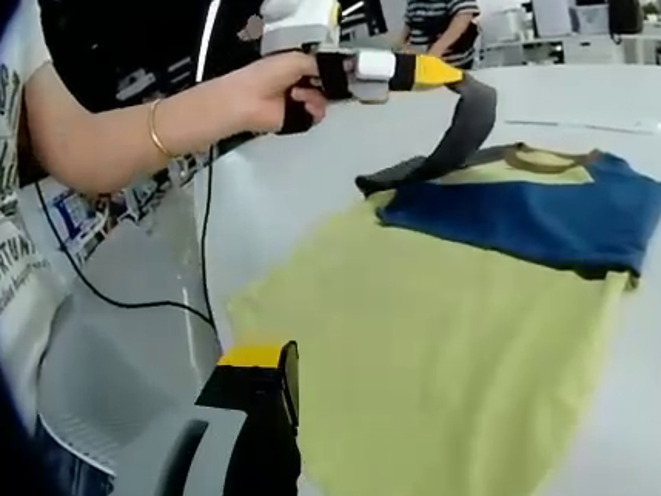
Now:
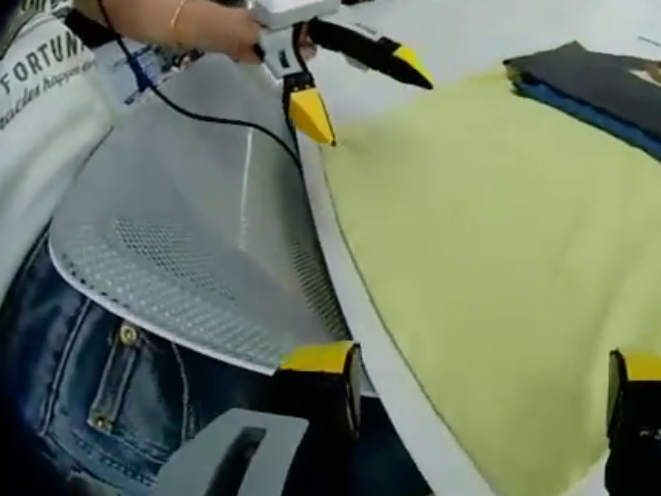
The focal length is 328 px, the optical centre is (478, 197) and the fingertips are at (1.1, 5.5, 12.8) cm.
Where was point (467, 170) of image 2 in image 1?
[337, 316]
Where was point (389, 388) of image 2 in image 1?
out of view
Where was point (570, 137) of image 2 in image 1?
[428, 258]
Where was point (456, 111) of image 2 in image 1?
[326, 257]
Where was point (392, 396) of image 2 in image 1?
out of view
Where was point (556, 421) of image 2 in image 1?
out of view
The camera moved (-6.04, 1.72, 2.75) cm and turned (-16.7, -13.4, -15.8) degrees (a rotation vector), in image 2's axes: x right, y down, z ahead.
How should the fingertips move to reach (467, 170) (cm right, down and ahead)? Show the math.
In image 1: (337, 316)
Lens distortion: too large to triangulate
Estimated depth ≈ 25.8 cm
Right of the camera = (x - centre x) * depth / focal length = (467 - 478) * 25.8 / 328 = -0.9 cm
Down from the camera = (y - centre y) * depth / focal length = (170 - 197) * 25.8 / 328 = -2.1 cm
From the fingertips = (right, down, depth) - fingertips = (-0.9, -2.1, 25.8) - (1.1, 5.5, 12.8) = (-2.0, -7.6, 13.0) cm
Would closing now pinch that exact spot? no
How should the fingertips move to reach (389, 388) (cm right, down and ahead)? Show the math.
In image 1: out of view, so can't triangulate
Estimated depth ≈ 14.4 cm
Right of the camera ≈ -4.6 cm
Down from the camera ≈ 9.9 cm
From the fingertips = (right, down, depth) - fingertips = (-4.6, 9.9, 14.4) - (1.1, 5.5, 12.8) = (-5.7, 4.4, 1.6) cm
Would closing now pinch that exact spot? no
